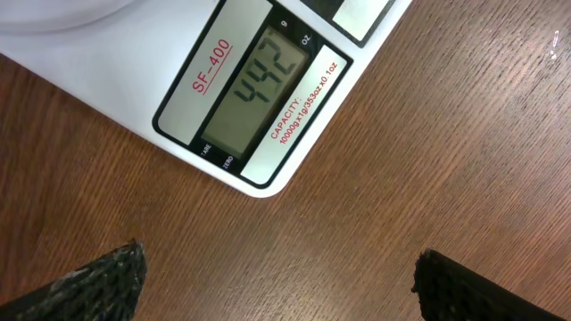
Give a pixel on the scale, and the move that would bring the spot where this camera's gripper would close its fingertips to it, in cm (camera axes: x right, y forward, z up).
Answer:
(116, 80), offset (-6.4, 1.5, 6.5)

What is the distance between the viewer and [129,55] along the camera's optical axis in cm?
10.8

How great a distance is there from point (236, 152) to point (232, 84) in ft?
0.092

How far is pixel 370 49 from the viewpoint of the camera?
0.393 feet

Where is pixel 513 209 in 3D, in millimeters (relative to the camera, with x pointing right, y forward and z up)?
(123, 155, -26)

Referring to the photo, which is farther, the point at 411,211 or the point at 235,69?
the point at 411,211

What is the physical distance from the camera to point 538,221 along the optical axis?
0.157 meters

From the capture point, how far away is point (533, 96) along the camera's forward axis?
0.142m

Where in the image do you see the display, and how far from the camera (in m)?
(259, 85), 0.117 m

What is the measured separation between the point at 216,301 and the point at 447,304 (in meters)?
0.121

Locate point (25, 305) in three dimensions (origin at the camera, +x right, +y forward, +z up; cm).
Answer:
(-5.2, 5.7, -2.9)

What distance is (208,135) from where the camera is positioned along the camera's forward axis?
12.0 centimetres

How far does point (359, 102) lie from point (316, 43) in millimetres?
37

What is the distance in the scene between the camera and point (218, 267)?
0.511 ft

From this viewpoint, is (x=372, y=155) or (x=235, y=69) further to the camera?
(x=372, y=155)

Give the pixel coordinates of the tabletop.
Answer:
(401, 178)

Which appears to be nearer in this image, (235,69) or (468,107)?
(235,69)

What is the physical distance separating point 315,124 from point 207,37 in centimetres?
5.5

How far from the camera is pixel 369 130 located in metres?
0.142

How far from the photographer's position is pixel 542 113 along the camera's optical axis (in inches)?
5.67
